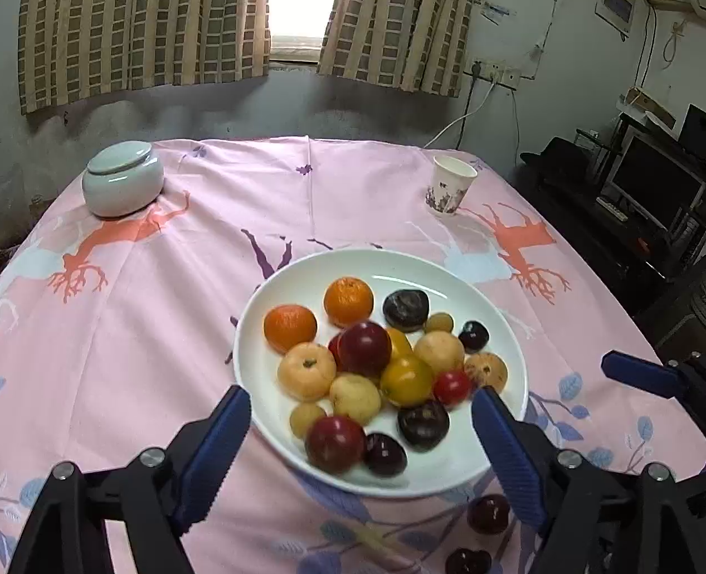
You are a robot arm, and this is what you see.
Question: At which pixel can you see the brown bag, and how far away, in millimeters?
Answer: There isn't a brown bag in this view.

